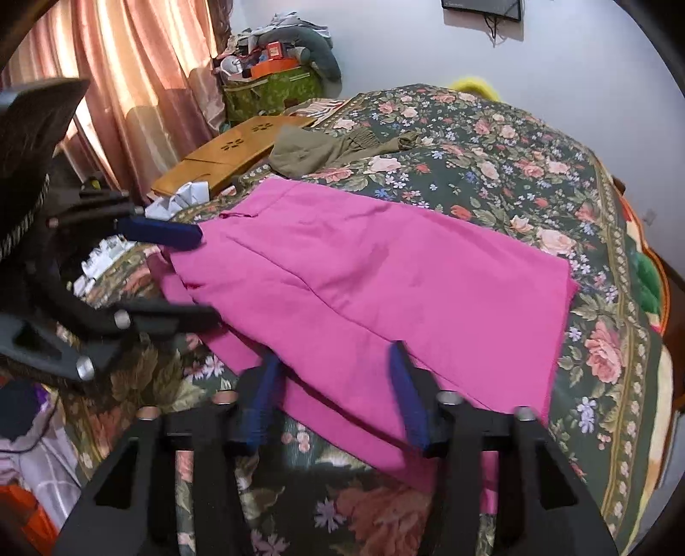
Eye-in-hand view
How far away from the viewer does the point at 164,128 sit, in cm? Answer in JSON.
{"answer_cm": 118}
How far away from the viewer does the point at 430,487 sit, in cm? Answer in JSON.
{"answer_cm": 9}
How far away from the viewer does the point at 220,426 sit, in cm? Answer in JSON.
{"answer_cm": 6}
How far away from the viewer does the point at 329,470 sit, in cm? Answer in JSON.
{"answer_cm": 9}
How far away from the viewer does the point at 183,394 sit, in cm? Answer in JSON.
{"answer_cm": 11}
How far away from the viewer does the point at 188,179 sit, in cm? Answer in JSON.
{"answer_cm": 63}
